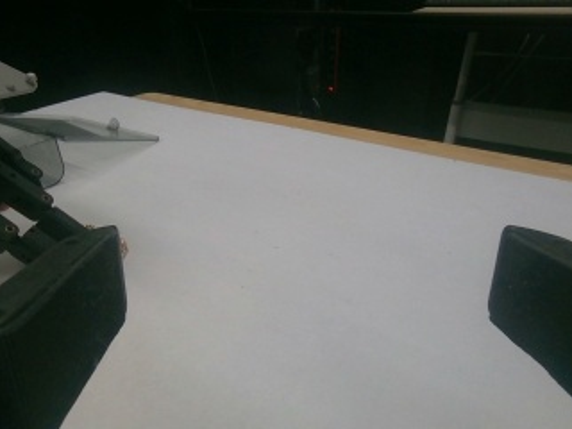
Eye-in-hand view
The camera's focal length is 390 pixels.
How much distance separates the camera from the surface at (451, 195)? (in inches) Answer: 13.4 inches
Quick check: how far is the surface at (269, 263) from the surface at (99, 208)? (in inches) Answer: 6.5 inches
Which is nearer in depth, the surface at (235, 302) or the surface at (342, 143)? Answer: the surface at (235, 302)
Work out whether the surface at (519, 392) or the surface at (269, 263) is the more distant one. Answer: the surface at (269, 263)
Tell me the distance between the surface at (235, 302) and the surface at (204, 217). (in inches) Answer: 4.0 inches
